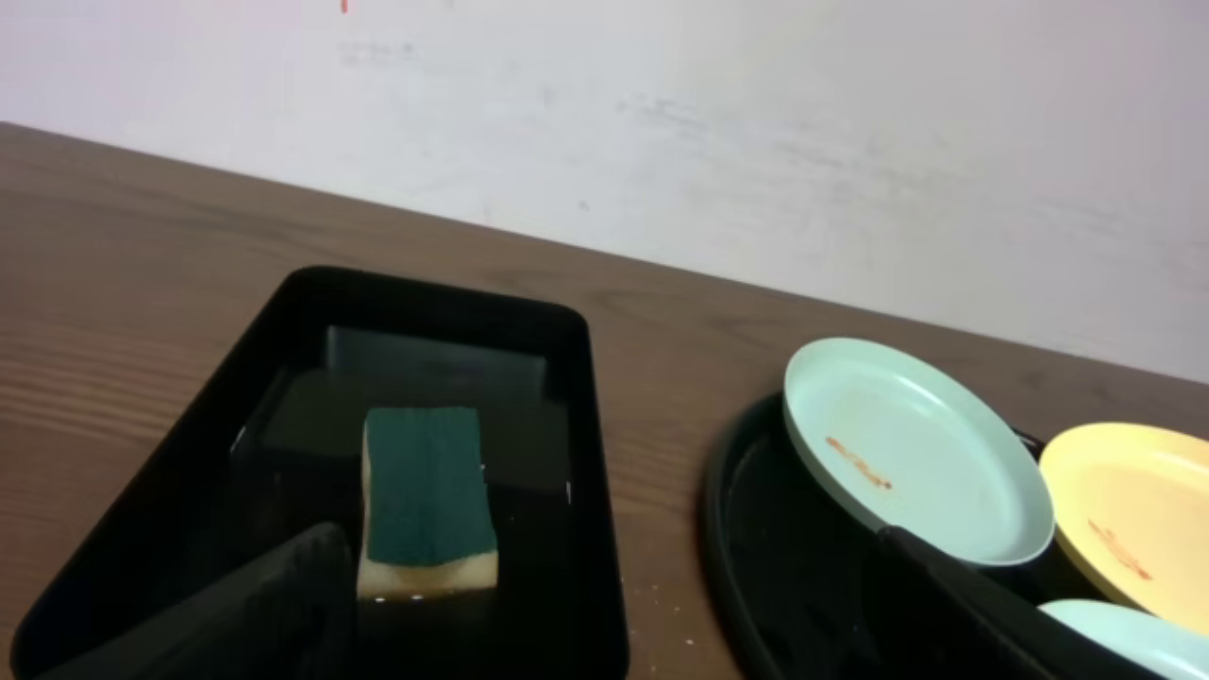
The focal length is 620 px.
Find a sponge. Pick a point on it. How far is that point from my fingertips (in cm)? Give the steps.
Where the fingertips would meet: at (602, 558), depth ≈ 9.5 cm
Sponge: at (429, 558), depth ≈ 24.7 cm
Ahead = object depth − fingertip depth = 24.7 − 9.5 = 15.2 cm
Right of the fingertips ≈ -7.1 cm
Down from the fingertips ≈ 5.4 cm
Distance = √(ahead² + right² + down²) = √(15.2² + (-7.1)² + 5.4²) = 17.6 cm
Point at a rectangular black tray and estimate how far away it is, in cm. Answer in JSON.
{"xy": [363, 340], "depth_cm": 39.8}
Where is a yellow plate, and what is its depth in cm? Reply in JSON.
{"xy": [1123, 471], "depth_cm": 44.1}
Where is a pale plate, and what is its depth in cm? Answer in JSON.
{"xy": [913, 454], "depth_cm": 42.1}
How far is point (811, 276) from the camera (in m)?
0.65
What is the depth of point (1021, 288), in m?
0.66
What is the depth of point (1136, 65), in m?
0.54
